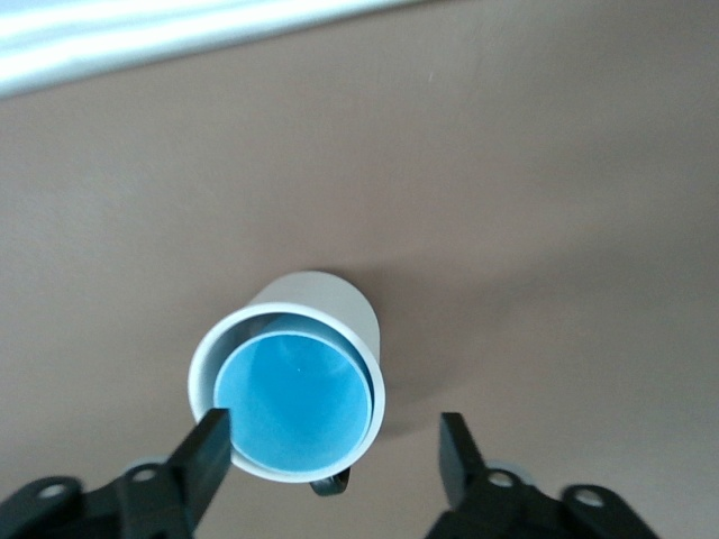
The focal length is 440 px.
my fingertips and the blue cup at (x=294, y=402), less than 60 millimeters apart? nope
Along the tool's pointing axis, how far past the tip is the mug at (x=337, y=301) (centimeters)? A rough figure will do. 6 centimeters ahead.
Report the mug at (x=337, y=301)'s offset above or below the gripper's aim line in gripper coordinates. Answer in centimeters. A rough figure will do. Shift 4 centimeters up.
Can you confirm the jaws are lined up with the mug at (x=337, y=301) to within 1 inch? nope
